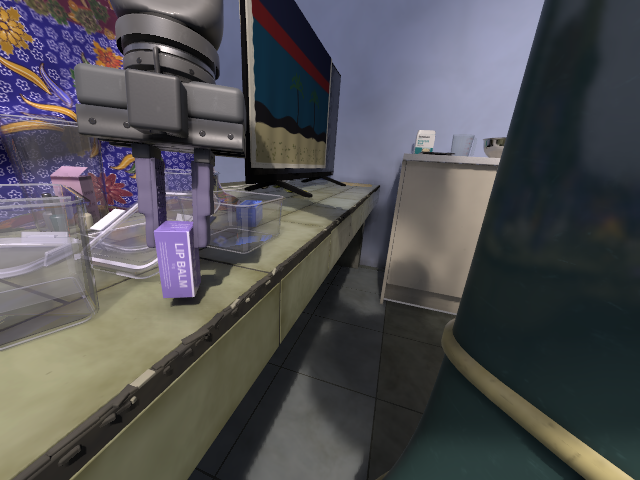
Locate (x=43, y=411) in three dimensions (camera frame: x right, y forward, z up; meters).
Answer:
(-0.149, 0.129, -0.093)

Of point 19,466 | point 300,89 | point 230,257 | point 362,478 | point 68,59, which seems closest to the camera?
point 19,466

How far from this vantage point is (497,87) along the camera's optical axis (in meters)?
1.52

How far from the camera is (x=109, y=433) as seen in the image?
0.13 meters

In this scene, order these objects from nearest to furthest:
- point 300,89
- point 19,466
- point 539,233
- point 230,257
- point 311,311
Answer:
1. point 19,466
2. point 539,233
3. point 230,257
4. point 300,89
5. point 311,311

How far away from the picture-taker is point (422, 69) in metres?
1.61

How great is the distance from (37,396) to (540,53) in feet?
1.38

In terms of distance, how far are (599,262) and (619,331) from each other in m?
0.05

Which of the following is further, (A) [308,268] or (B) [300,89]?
(B) [300,89]

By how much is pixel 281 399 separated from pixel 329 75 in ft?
5.31

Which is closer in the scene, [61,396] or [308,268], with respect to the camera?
[61,396]

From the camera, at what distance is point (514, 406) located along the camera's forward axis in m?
0.21

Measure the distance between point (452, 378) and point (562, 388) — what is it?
10.9 centimetres

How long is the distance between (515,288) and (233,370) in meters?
0.28

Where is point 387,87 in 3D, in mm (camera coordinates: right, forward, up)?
(478, 1699, 1081)

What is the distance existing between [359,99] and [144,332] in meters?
1.98

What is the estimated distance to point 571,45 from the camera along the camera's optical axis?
17.3 centimetres

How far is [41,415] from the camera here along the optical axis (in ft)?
0.42

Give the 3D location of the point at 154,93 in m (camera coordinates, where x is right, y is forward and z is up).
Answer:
(-0.109, 0.158, 0.096)

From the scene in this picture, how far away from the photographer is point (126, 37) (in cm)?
16.6

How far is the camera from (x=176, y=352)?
173 millimetres

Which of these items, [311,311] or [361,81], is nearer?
[311,311]

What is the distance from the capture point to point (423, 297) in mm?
1507
